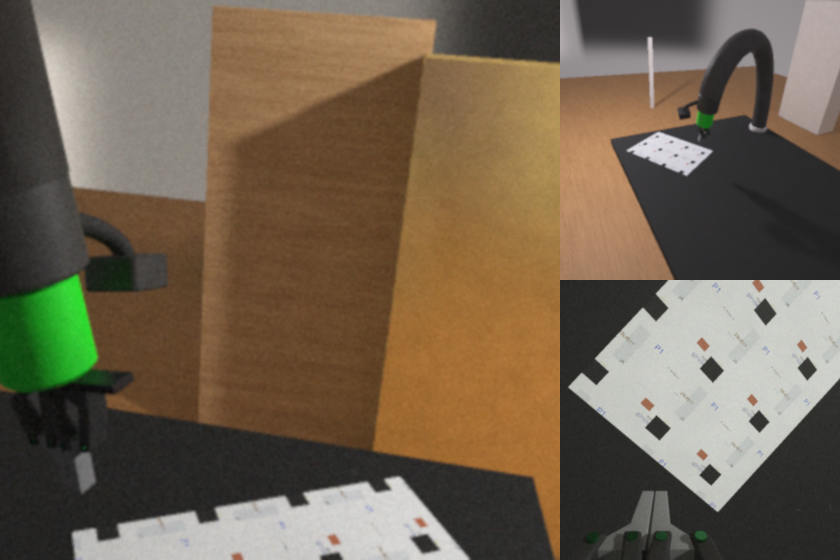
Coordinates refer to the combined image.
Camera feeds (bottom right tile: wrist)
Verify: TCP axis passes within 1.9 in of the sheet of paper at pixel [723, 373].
No.
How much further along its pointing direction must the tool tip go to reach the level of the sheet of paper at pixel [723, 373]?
Roughly 5 in.
